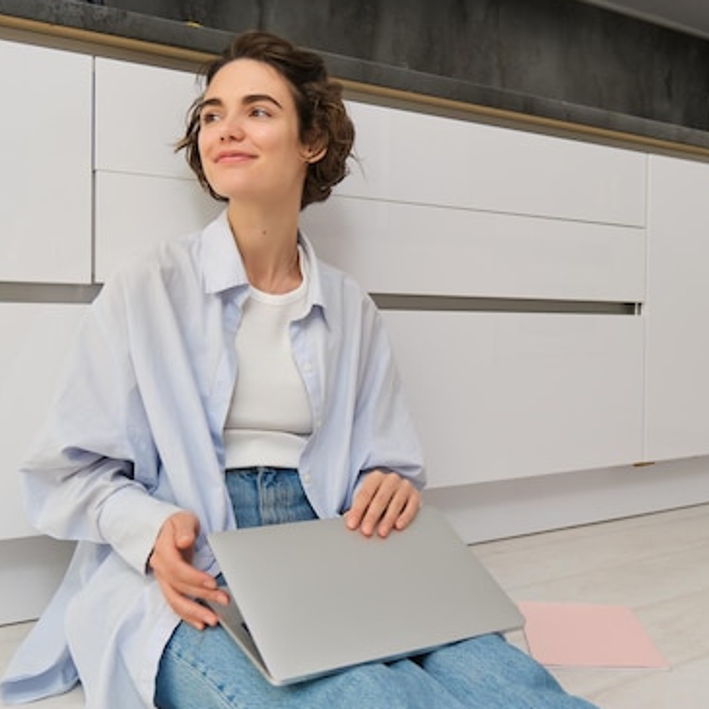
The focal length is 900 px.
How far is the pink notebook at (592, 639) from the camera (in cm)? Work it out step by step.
Edges: (524, 636), (651, 639)
Physical span ≈ 19.8 cm
Span in pixels = sqrt((651 - 524)^2 + (639 - 636)^2) = 127 px
Depth = focal length * physical span / span in pixels = 900 * 19.8 / 127 = 140.3 cm
